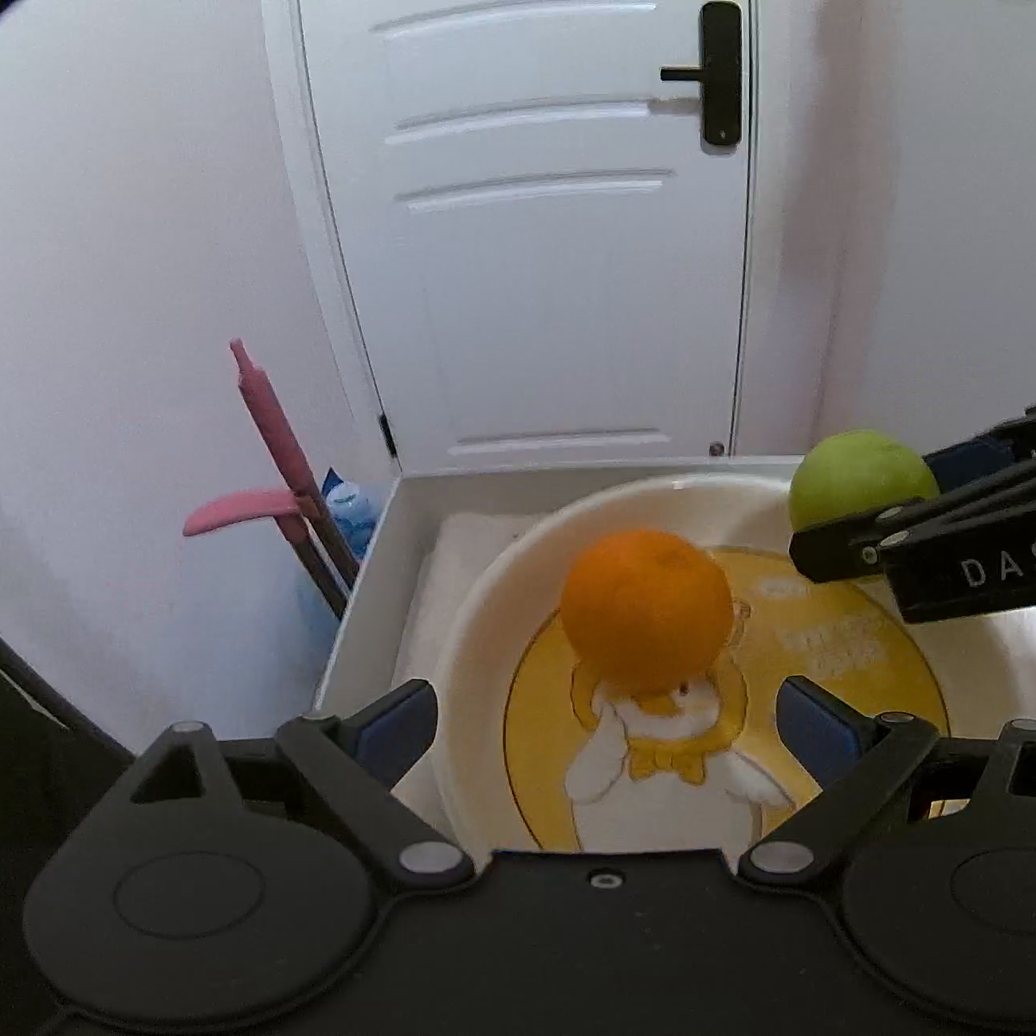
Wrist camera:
Q1. Before I do anything, I need to know how wide the orange @ (647,613) is.
A: 8.3 centimeters B: 5.6 centimeters
A1. B

Q2. Between the orange @ (647,613) and the apple @ (864,469), how far is it?
A: 3.0 centimeters B: 8.1 centimeters C: 4.9 centimeters D: 1.8 centimeters
A2. B

Q3. Depth estimate for the orange @ (647,613), please.
A: 18.1 centimeters B: 3.9 centimeters C: 8.4 centimeters
A3. A

